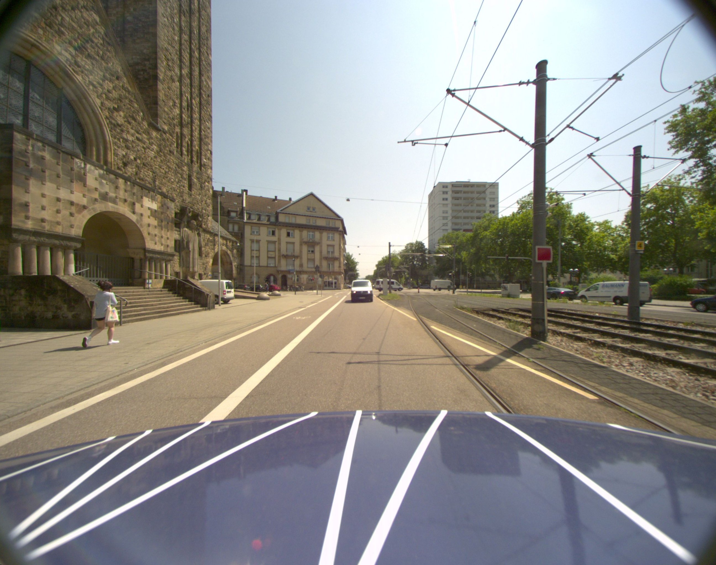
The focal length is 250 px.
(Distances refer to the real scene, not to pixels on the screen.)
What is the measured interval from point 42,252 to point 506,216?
2303 inches

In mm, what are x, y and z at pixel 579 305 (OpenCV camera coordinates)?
(14580, 1362, 16674)

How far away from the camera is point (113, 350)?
651 centimetres

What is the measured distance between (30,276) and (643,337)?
2064cm

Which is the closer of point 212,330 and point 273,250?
point 212,330

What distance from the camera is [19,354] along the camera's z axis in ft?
19.7

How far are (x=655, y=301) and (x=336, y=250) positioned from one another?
2143 inches

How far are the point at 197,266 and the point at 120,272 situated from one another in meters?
8.33

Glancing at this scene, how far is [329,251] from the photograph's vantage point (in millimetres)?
64652

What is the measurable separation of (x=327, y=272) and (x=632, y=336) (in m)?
58.6

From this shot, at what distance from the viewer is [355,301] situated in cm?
2398

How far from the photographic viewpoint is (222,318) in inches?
485

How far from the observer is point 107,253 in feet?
47.7

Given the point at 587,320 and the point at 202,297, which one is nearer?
the point at 587,320

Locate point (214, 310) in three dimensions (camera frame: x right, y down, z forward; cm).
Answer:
(-900, 155, 1566)

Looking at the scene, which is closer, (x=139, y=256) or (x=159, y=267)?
(x=139, y=256)

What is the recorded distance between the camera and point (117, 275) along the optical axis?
1471cm

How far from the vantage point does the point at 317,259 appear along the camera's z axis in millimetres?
62925

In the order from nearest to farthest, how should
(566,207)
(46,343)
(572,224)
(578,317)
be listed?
(46,343) < (578,317) < (566,207) < (572,224)

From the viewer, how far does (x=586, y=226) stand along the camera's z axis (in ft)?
167

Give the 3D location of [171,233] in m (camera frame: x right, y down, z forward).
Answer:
(-11.55, -3.16, 15.44)

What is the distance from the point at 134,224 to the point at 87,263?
3589mm

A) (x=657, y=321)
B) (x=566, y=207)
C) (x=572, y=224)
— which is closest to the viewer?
(x=657, y=321)
